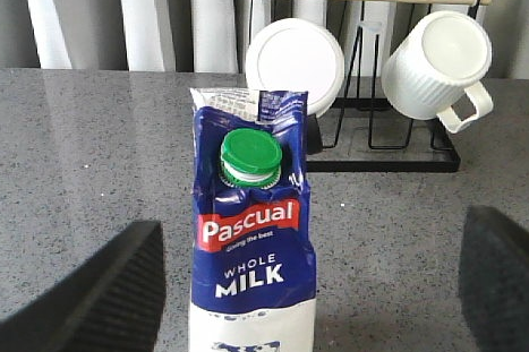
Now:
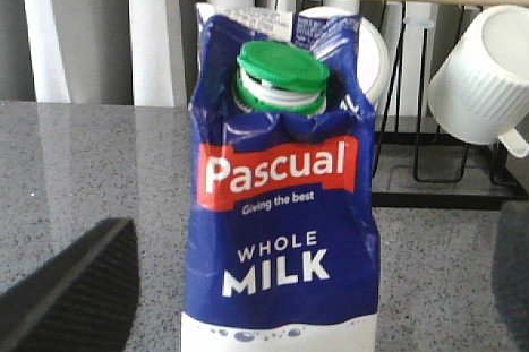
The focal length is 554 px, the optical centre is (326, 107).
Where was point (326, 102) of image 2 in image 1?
[280, 171]
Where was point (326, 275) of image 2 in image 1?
[281, 279]
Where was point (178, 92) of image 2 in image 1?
[167, 59]
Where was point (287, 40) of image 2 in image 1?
[255, 115]
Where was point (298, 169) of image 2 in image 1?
[262, 218]
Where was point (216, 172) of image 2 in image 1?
[210, 231]
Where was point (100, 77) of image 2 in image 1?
[96, 46]
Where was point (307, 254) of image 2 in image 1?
[269, 267]
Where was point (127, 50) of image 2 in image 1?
[118, 20]
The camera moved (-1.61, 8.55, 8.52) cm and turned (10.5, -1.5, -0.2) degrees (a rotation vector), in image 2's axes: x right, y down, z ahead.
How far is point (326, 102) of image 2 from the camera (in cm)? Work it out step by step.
Same point in image 1: (280, 171)
Lens distortion: small
Without the rotation = (280, 171) rotated by (-10.5, 1.5, 0.2) degrees = (293, 277)
Shift in y = 277 - 102 = 175 px
Pixels from centre = 277 - 107 = 170 px
Depth = (focal length * move down - pixels from centre * move ahead) / shift = (554 * 8.55 - 170 * 8.52) / 175 = (4736.7 - 1448.4) / 175 = 3288.3 / 175 = 18.8 cm
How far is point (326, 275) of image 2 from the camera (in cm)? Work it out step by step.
Same point in image 1: (281, 279)
Lens distortion: small
Without the rotation = (281, 279) rotated by (-10.5, 1.5, 0.2) degrees = (292, 398)
Shift in y = 398 - 275 = 123 px
Pixels from centre = 398 - 107 = 291 px
Depth = (focal length * move down - pixels from centre * move ahead) / shift = (554 * 8.55 - 291 * 8.52) / 123 = (4736.7 - 2479.32) / 123 = 2257.38 / 123 = 18.4 cm
